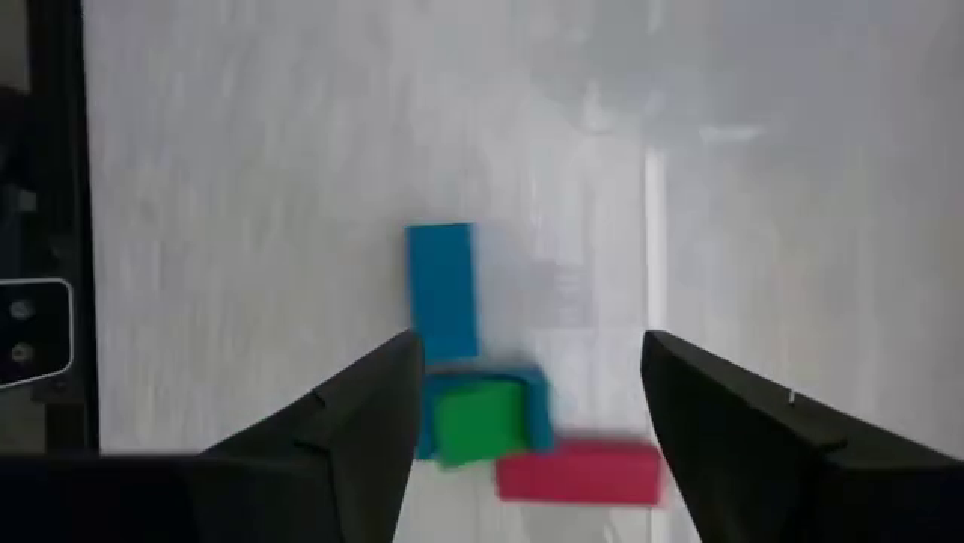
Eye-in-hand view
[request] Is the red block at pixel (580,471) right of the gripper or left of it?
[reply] right
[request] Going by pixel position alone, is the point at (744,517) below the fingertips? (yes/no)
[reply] Yes
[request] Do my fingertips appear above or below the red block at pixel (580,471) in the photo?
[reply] Above
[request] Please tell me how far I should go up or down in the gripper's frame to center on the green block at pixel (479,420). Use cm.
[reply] down 7
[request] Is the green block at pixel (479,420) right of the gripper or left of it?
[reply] left
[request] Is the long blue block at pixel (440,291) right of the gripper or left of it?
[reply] left
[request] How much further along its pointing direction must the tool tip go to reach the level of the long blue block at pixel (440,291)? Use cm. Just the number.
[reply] 10
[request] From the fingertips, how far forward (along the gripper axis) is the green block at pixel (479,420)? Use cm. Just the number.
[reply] 7
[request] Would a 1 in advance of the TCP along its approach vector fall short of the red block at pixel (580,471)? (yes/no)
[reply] Yes
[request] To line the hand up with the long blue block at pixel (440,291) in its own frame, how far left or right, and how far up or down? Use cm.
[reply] left 3, down 3
